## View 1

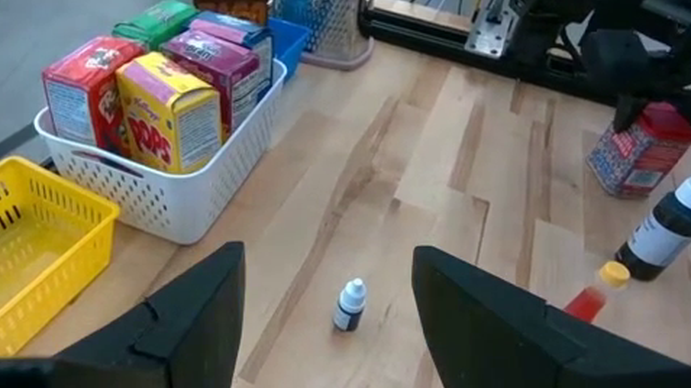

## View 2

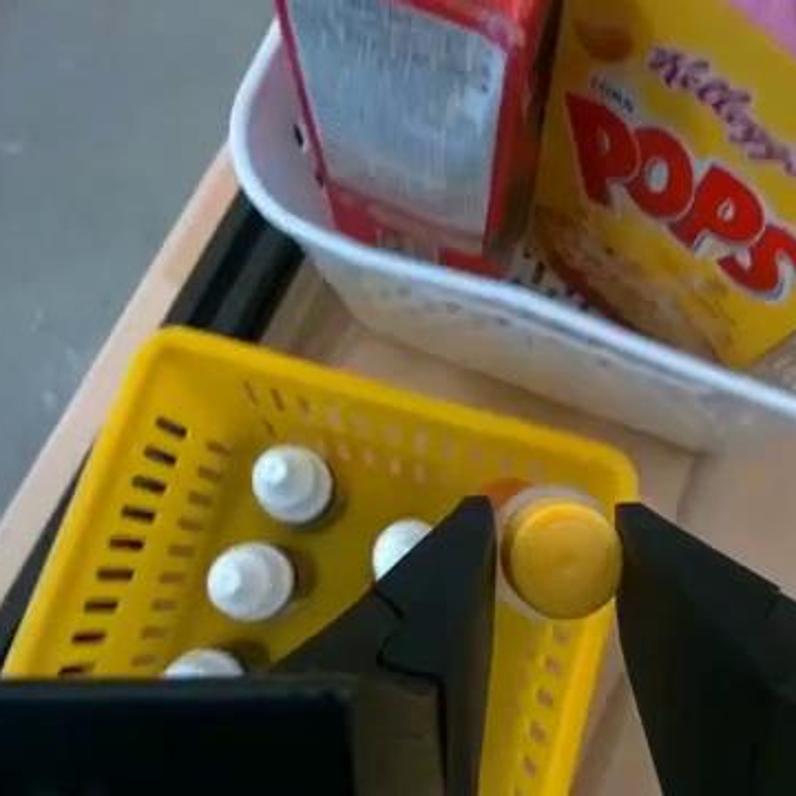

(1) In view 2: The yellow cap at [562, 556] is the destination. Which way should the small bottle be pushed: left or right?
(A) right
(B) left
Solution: A
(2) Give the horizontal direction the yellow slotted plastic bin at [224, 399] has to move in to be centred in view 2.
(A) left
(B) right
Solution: B
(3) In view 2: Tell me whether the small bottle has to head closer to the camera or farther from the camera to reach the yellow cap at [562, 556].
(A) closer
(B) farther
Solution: A
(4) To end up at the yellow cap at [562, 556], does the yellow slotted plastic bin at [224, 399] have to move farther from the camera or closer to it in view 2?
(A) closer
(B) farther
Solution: A
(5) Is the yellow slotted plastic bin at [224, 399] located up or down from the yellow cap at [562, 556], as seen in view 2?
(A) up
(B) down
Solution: A
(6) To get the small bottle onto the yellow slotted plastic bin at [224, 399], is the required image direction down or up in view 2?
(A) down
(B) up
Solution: B
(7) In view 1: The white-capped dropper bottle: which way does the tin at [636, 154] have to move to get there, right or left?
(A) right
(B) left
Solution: B
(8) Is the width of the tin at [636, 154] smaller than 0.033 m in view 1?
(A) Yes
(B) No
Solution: B
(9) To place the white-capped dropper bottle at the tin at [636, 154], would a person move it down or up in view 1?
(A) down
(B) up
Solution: B
